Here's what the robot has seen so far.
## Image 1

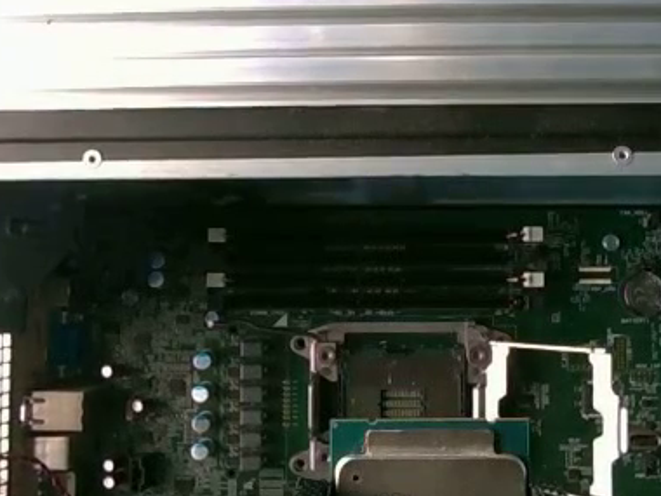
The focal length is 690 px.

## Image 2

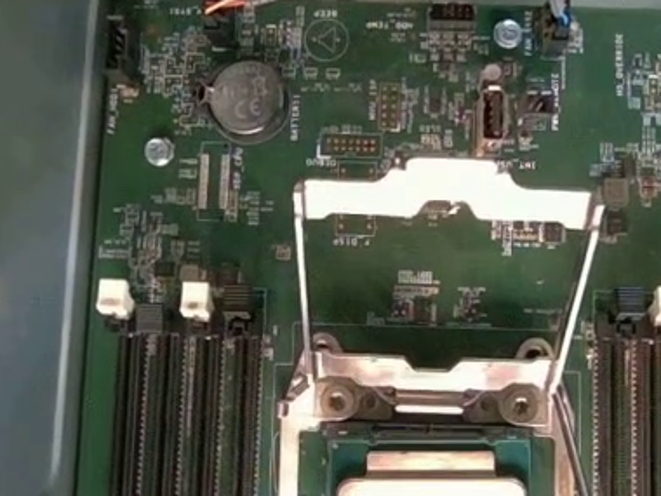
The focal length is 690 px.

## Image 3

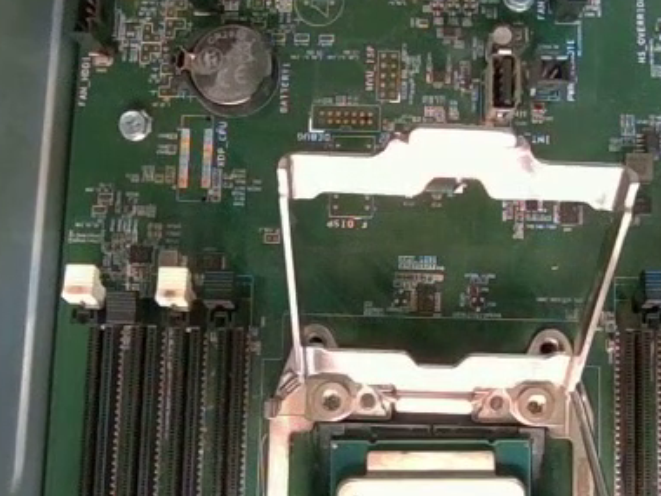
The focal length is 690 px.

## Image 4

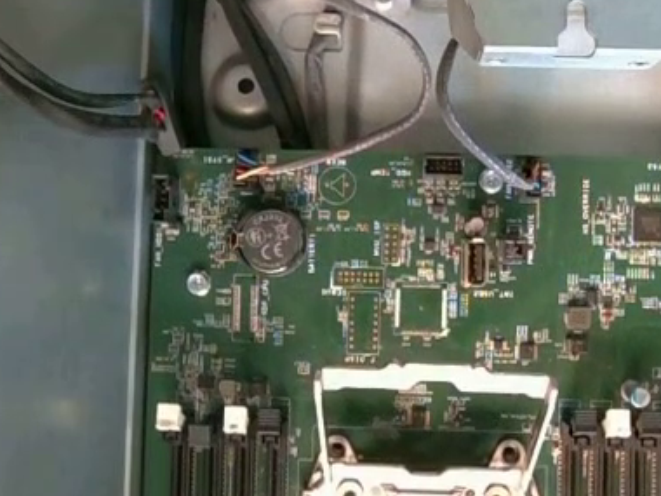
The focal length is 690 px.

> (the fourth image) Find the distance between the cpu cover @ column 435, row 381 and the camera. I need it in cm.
22.1 centimetres
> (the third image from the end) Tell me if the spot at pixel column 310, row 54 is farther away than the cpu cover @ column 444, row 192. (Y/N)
Y
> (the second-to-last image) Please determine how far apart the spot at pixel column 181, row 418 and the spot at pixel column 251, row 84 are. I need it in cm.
8.0 centimetres
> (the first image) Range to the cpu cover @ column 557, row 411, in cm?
31.1 centimetres
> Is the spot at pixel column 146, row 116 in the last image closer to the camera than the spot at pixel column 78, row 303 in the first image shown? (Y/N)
Y
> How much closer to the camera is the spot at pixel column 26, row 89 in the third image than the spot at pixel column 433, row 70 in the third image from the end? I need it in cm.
2.5 centimetres
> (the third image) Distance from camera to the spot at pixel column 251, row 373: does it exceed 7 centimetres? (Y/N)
Y
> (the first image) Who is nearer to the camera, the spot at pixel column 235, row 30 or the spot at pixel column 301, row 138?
the spot at pixel column 301, row 138
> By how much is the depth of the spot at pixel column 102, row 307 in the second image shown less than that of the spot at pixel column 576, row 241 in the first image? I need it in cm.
14.4 centimetres
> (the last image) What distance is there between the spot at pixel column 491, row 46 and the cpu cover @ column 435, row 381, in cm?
11.7 centimetres
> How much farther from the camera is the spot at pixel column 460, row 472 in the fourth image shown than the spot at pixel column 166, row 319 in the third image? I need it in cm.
4.2 centimetres
